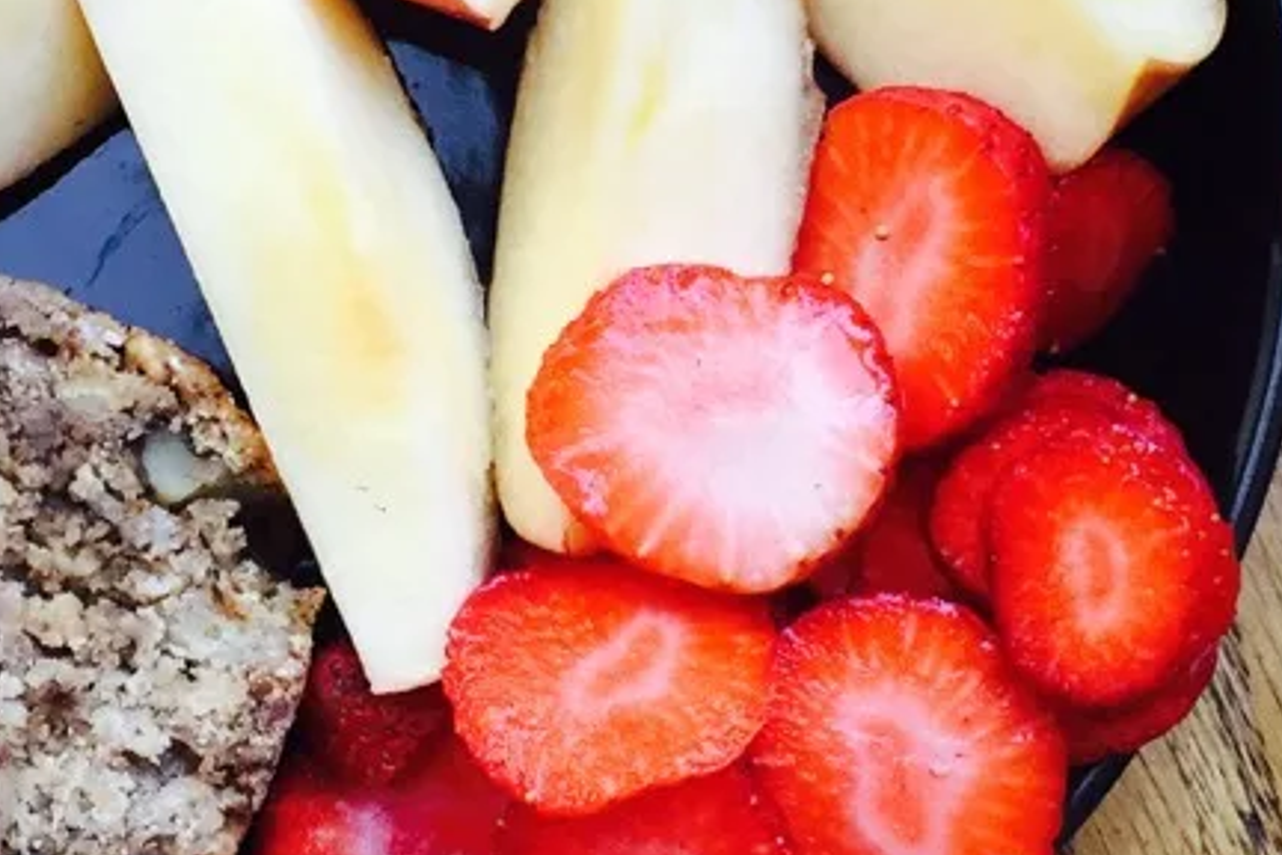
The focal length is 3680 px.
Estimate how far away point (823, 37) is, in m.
0.352
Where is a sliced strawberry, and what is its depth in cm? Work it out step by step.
Position in the image: (716, 423)
Endpoints: (529, 396), (891, 446)
Apparent size = √((891 - 529)² + (446 - 396)²) = 365 px
Physical size ≈ 3.2 cm
Depth = focal length · physical size / apparent size = 3680 · 3.2 / 365 = 32.3 cm
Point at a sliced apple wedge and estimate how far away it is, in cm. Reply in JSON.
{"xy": [648, 72], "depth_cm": 33.7}
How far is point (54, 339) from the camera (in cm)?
33.9
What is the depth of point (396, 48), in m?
0.356
